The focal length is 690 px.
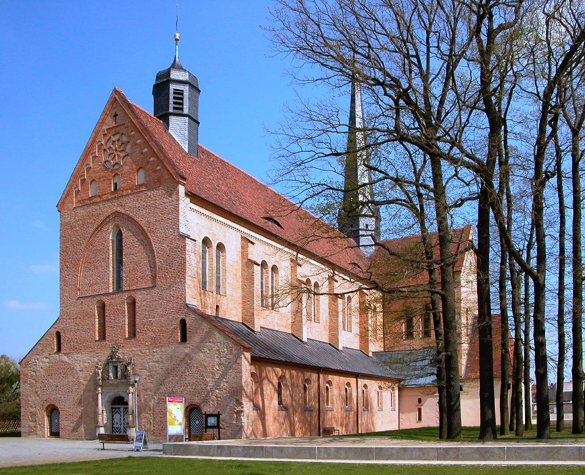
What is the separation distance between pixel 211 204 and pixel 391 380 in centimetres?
2124

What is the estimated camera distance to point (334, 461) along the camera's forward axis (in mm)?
16297

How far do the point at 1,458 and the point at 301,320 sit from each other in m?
20.1

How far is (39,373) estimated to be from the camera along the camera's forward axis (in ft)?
105

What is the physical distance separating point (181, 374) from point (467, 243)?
1267 centimetres

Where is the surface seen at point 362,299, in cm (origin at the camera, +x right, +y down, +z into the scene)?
(490, 432, 4809)

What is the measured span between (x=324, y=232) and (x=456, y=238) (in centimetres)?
525

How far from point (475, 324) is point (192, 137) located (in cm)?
1671

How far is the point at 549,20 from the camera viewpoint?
2103 centimetres

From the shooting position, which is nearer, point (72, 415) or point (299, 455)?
point (299, 455)

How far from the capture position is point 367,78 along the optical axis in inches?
789

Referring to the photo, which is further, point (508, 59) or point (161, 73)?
point (161, 73)

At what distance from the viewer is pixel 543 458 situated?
15.2 m

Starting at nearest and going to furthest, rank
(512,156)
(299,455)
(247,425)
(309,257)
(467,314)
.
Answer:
(299,455) → (512,156) → (247,425) → (467,314) → (309,257)

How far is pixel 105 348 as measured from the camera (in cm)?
3050

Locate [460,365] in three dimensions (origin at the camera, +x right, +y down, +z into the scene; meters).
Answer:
(11.22, 8.58, 45.81)

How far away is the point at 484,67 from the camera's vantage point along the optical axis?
65.1 feet

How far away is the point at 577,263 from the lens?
23.6 meters

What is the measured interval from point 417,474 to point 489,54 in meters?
12.3

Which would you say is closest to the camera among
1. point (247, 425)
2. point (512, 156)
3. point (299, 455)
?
point (299, 455)

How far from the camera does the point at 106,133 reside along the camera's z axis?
3250 centimetres

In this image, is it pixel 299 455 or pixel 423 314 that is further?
pixel 423 314

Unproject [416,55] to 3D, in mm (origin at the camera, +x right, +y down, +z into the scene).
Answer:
(3749, -5523, 20812)
